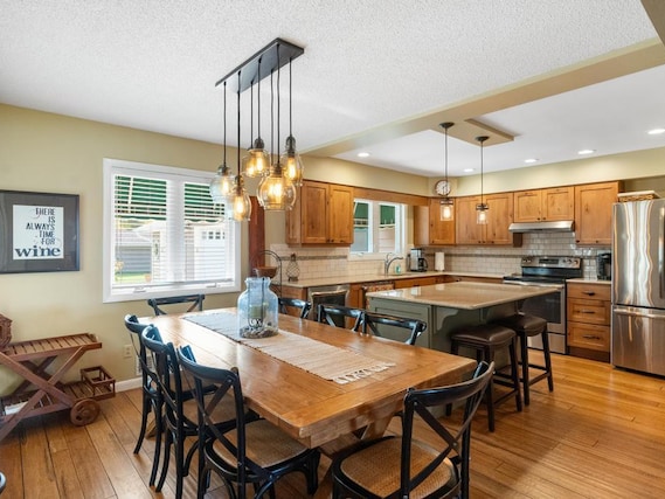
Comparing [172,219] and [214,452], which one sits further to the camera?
[172,219]

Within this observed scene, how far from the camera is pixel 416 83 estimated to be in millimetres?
2689

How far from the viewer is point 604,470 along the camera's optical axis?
2317mm

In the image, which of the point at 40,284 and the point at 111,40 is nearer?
the point at 111,40

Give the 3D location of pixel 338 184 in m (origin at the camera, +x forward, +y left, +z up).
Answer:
(5.27, -0.08, 0.87)

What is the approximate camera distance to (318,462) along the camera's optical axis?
7.23ft

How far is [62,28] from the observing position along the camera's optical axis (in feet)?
6.66

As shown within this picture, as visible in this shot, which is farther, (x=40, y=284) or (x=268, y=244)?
(x=268, y=244)

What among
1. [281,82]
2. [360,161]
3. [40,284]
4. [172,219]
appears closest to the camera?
[281,82]

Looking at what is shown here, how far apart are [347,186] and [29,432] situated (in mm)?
4074

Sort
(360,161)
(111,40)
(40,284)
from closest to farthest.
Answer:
(111,40) → (40,284) → (360,161)

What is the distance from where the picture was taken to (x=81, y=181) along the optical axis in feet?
11.2

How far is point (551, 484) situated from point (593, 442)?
72 centimetres

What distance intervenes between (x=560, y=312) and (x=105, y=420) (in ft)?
16.1

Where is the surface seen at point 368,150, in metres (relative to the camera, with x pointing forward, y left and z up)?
(4.80, -0.44, 1.20)

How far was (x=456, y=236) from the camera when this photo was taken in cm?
645

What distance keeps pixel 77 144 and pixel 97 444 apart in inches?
93.7

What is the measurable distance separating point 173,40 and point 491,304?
268 cm

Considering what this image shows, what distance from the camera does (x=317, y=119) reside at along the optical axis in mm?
3464

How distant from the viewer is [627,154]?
4.78 metres

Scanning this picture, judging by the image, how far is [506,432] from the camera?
279 cm

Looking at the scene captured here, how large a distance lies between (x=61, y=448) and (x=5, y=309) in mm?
1232

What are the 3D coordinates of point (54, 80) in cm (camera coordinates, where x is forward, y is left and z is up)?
(264, 184, 112)
